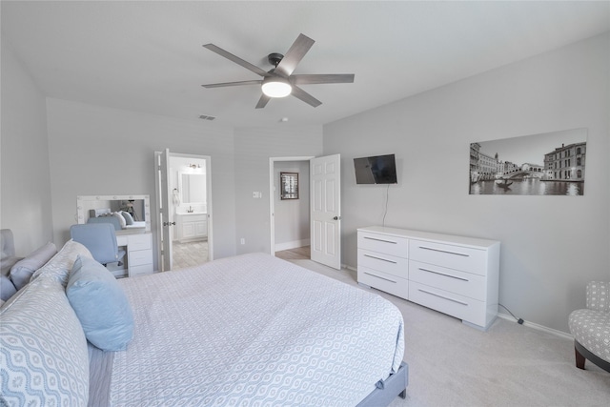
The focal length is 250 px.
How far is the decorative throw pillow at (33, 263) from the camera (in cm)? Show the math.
Edge pixels: (11, 281), (54, 244)
Real size ≈ 30.0 cm
Size in the image = √((54 − 11)² + (281 − 244)²) = 57 px
Depth = focal length × real size ÷ size in the image = 250 × 30.0 ÷ 57 = 131.6 cm
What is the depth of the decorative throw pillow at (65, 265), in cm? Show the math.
Edge pixels: (31, 282), (75, 241)
Real size ≈ 33.1 cm
Size in the image = √((75 − 31)² + (282 − 241)²) = 60 px
Depth = focal length × real size ÷ size in the image = 250 × 33.1 ÷ 60 = 137.9 cm
